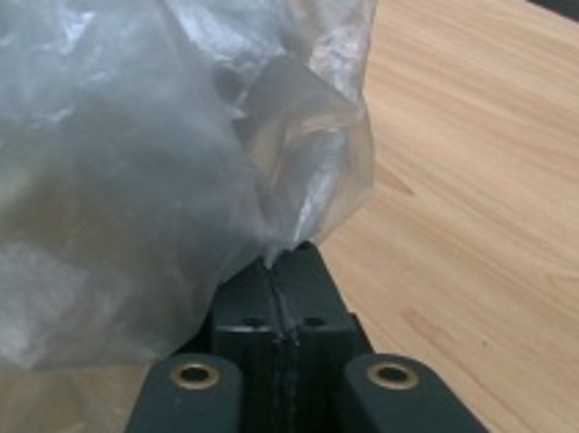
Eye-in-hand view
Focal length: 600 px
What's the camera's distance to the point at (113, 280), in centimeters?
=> 8.8 cm
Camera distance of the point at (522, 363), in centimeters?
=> 22.4 cm
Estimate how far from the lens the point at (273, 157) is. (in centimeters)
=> 11.3 cm
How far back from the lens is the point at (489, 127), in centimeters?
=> 31.0 cm
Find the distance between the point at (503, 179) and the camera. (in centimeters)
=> 28.7 cm
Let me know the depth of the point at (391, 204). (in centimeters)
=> 27.0 cm
